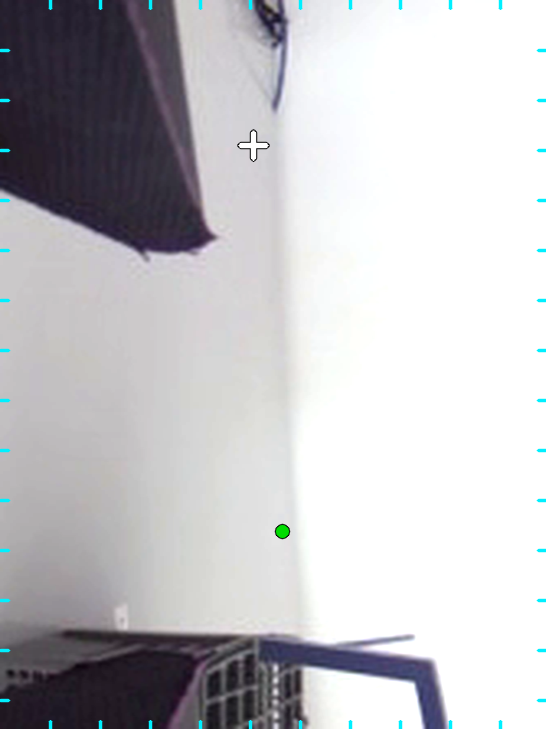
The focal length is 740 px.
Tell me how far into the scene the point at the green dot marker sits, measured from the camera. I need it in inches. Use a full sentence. The picture puts the point at the green dot marker at a depth of 30.2 in.
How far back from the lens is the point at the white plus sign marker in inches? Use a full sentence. The depth of the point at the white plus sign marker is 30.0 in.
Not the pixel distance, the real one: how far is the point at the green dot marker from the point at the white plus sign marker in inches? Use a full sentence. A straight line from the point at the green dot marker to the point at the white plus sign marker would be 16.1 in long.
